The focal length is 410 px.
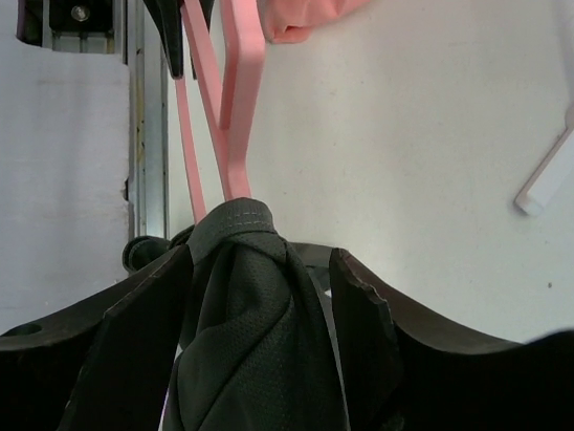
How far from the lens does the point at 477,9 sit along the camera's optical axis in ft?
1.915

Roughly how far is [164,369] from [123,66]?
0.448 metres

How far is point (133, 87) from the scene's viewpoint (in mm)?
475

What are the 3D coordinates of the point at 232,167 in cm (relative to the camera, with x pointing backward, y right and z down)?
(-13.5, -1.8, -1.6)

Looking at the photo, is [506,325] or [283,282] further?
[506,325]

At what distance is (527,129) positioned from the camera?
0.569 metres

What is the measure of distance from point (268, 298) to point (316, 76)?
1.484 ft

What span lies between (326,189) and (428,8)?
1.001 ft

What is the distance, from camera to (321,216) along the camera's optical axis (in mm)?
493

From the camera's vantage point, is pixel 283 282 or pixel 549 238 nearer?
pixel 283 282

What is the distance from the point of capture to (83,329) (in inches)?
2.87

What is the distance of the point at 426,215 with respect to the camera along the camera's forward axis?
520 mm

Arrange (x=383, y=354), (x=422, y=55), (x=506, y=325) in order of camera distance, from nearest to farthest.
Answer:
(x=383, y=354) < (x=506, y=325) < (x=422, y=55)

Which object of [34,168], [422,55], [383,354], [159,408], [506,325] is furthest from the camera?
[422,55]

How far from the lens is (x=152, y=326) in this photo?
102 mm

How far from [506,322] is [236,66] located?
0.536 m

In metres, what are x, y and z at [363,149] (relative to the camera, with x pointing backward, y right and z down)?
(-0.517, 0.097, -0.083)

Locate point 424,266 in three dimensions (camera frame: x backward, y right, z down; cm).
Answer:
(-50.9, 16.9, 6.3)

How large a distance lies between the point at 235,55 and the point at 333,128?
0.426 meters

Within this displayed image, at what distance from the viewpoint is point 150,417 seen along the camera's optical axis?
101 millimetres

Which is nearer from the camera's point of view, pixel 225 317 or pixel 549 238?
pixel 225 317

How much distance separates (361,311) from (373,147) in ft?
1.461

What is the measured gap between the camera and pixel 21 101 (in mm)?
444
